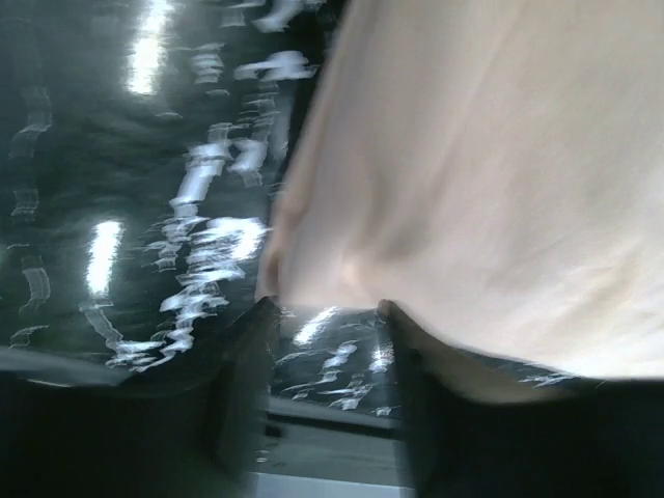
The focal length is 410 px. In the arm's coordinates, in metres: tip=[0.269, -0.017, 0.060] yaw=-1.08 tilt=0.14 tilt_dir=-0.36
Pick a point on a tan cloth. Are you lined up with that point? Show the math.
Tan cloth: pixel (475, 176)
Going straight down, the gripper lands at: (320, 235)
Error right in the image ~ 0.062 m
Error up in the image ~ 0.028 m
Image right, in the arm's axes = (cos(yaw), sin(yaw)) = (cos(-1.08), sin(-1.08)) = (0.471, -0.882)
Image up, in the arm's axes = (-sin(yaw), cos(yaw)) = (0.882, 0.471)
Move = error right * image right + error up * image up = 0.062 * (0.471, -0.882) + 0.028 * (0.882, 0.471) = (0.054, -0.041) m
Target = tip + move = (0.269, -0.017) + (0.054, -0.041) = (0.323, -0.058) m
Distance to move = sqrt(0.054**2 + (-0.041)**2) = 0.068 m
Lined up (within 0.02 m)? 0.068 >= 0.02, so no
